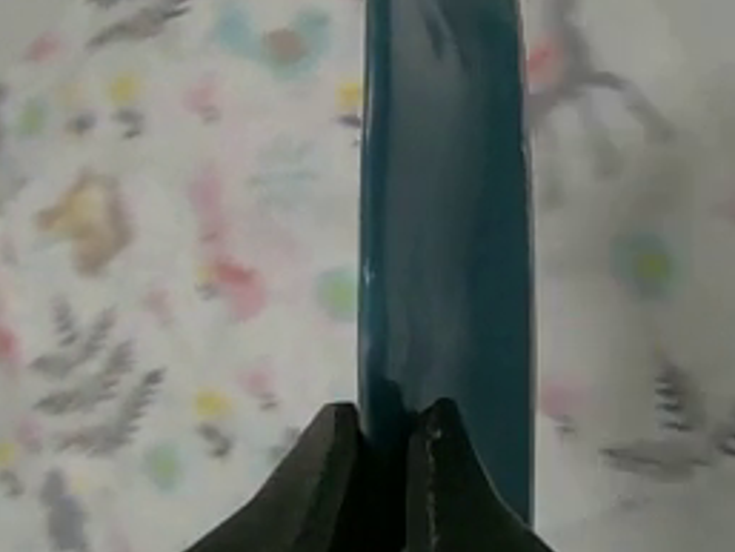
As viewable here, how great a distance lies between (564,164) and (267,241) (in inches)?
6.40

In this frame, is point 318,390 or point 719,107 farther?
point 318,390

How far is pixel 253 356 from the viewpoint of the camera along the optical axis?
54.5cm

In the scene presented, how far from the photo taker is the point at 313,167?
508 mm

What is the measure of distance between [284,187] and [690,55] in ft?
0.666

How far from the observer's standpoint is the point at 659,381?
0.408 metres

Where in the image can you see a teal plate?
[441, 153]

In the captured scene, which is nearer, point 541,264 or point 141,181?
point 541,264

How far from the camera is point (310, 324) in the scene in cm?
51.9

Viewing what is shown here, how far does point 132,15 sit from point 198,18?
0.167 feet

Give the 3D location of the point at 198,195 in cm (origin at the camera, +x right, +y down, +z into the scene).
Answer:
(-8.2, -3.9, 56.0)

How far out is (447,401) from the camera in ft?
0.466

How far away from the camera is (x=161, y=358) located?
590mm

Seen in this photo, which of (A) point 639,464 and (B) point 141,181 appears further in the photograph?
(B) point 141,181

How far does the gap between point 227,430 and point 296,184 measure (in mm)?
131

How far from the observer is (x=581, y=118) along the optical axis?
1.379 feet

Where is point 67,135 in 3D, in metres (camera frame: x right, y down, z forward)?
(-0.163, -0.077, 0.626)

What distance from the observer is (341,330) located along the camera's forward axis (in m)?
0.507
